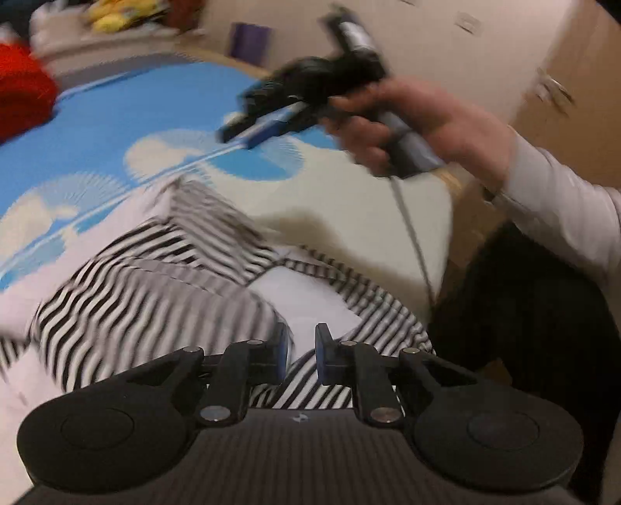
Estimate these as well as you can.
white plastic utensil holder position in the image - no white plastic utensil holder visible
